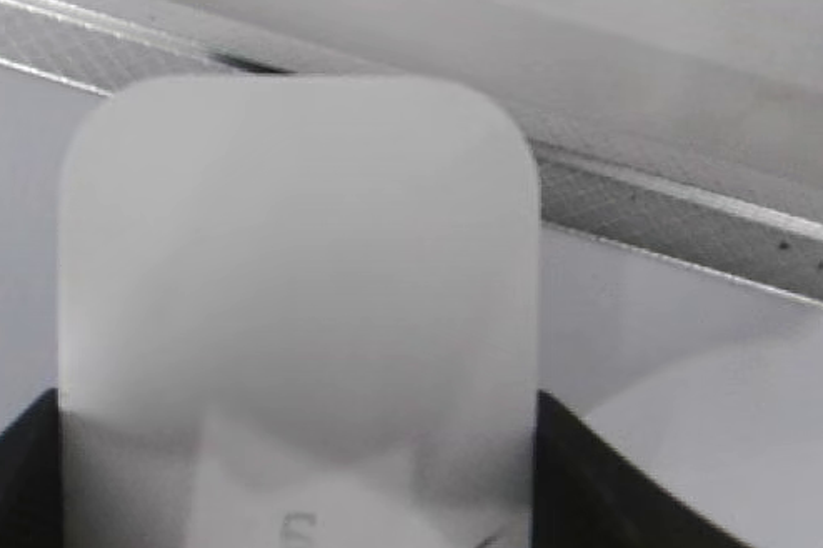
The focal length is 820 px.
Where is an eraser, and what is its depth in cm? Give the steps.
Location: (299, 315)
Opposite edges: (59, 384), (536, 388)
Size in pixels = sqrt((536 - 59)^2 + (388 - 384)^2) = 477 px
Physical size: about 6.0 cm
Depth = focal length * physical size / size in pixels = 820 * 6.0 / 477 = 10.3 cm
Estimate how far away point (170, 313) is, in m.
0.102
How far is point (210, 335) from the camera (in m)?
0.102
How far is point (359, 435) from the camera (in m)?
0.103
